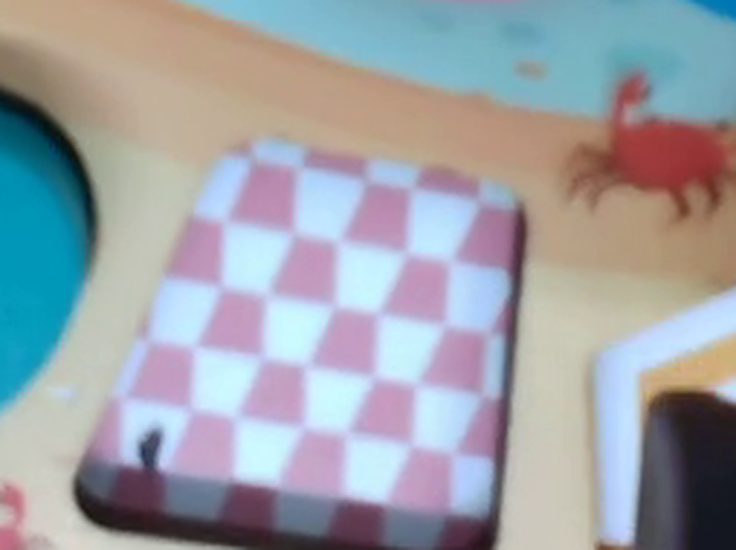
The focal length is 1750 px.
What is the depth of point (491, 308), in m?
0.130
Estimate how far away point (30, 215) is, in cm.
11.4
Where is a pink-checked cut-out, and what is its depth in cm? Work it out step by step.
Pixel: (311, 395)
Edge pixels: (145, 325), (506, 380)
Apparent size = sqrt((506 - 145)**2 + (380 - 325)**2) = 365 px
Physical size ~ 2.8 cm
Distance = focal length * physical size / apparent size = 1750 * 2.8 / 365 = 13.4 cm
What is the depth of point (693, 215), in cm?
12.6
